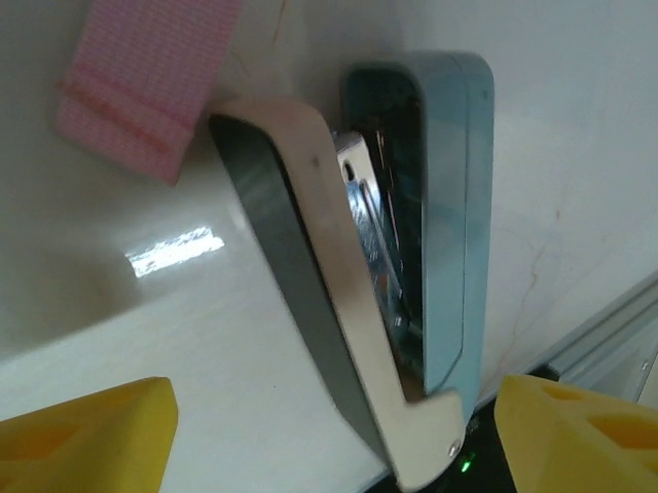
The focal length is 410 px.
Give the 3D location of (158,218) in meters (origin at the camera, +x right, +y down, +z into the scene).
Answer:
(-0.043, -0.007, 0.103)

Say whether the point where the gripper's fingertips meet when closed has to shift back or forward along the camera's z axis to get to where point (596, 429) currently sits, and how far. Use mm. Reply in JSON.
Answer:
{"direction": "back", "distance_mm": 28}

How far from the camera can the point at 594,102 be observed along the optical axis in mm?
183

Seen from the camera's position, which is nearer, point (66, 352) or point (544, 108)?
point (66, 352)

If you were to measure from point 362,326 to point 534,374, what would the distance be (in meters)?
0.227

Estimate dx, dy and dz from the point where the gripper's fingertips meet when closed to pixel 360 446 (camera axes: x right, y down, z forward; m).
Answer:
(0.014, 0.064, 0.105)

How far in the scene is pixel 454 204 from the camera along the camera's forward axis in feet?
0.355

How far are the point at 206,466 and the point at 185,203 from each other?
102 millimetres

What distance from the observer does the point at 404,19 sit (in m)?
0.116

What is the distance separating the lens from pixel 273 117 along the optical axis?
7.8cm

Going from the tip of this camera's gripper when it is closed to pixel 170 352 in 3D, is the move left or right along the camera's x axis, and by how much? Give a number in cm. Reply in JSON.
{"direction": "left", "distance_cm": 4.9}

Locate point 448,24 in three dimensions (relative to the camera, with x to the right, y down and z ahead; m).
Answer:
(0.037, -0.069, 0.125)

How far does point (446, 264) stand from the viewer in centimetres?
11.6

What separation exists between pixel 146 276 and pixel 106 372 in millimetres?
31

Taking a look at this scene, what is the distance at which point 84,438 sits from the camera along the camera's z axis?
65 millimetres

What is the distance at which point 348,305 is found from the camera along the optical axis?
0.098 metres

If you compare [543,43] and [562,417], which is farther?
[543,43]

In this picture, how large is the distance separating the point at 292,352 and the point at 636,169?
22.8 cm

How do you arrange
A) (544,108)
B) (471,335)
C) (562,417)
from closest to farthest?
(562,417) < (471,335) < (544,108)

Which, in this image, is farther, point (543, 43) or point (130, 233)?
point (543, 43)

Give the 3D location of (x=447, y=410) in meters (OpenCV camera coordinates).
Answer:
(0.043, 0.059, 0.145)

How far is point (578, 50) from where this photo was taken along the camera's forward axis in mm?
162

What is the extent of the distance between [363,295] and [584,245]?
199 millimetres

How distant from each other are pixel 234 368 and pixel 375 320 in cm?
5.8

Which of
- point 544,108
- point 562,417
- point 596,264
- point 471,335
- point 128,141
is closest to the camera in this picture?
point 562,417

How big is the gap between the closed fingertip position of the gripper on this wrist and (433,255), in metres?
0.046

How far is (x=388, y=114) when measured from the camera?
0.104 metres
